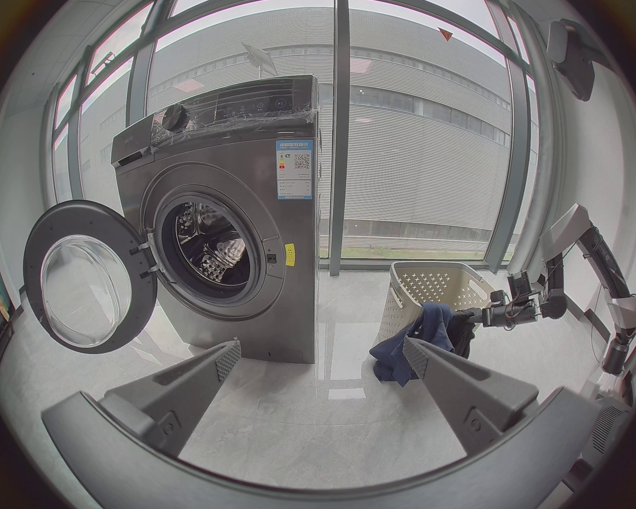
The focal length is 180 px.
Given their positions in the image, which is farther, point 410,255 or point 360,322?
point 410,255

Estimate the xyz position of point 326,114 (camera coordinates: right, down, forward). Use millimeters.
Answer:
(47, -758, 791)

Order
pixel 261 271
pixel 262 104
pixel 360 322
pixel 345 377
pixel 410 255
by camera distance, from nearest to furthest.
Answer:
pixel 262 104
pixel 261 271
pixel 345 377
pixel 360 322
pixel 410 255

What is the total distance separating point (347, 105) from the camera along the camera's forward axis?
0.719m

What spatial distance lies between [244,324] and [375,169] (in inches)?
42.47

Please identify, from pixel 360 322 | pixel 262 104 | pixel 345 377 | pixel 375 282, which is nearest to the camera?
pixel 262 104

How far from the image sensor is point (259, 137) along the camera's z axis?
27.4cm

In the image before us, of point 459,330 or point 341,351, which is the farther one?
point 341,351

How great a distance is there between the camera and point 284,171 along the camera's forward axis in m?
0.304

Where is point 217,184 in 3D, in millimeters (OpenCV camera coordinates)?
(-214, -148, 325)

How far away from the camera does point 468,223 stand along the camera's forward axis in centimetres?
115.1

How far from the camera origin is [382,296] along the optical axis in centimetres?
98.9

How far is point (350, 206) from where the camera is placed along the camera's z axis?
1118 mm

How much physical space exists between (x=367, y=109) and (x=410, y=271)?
3.108 ft

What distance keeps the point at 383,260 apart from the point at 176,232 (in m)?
1.244

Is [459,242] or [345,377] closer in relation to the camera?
[345,377]

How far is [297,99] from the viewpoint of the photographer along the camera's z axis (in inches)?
9.38

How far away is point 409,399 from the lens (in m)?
0.460

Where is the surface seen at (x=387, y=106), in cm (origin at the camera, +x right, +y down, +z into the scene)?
(42.0, -89.3, 81.4)

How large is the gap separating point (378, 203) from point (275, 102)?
0.992 m

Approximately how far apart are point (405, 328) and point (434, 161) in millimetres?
1109

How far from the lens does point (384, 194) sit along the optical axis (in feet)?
3.538

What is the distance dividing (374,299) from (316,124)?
911 mm
